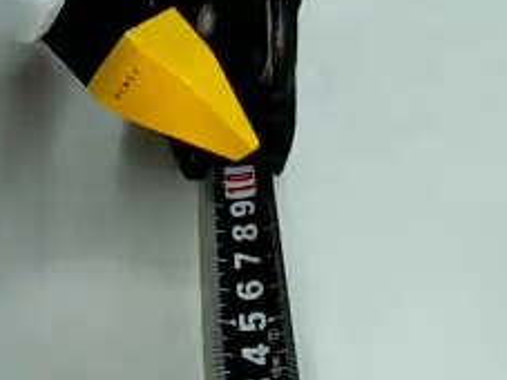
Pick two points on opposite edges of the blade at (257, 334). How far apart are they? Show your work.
True size ≈ 1.9 cm
Edge pixels: (220, 338), (291, 331)
Size in pixels = √((291 - 220)² + (338 - 331)²) = 71 px
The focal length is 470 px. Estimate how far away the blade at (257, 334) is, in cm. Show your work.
Distance = focal length × true size / size in pixels = 470 × 1.9 / 71 = 12.6 cm
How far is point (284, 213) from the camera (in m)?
0.174
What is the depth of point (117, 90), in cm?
12.4
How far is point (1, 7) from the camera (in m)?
0.102
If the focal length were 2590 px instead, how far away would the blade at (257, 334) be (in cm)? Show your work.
Distance = focal length × true size / size in pixels = 2590 × 1.9 / 71 = 69.3 cm
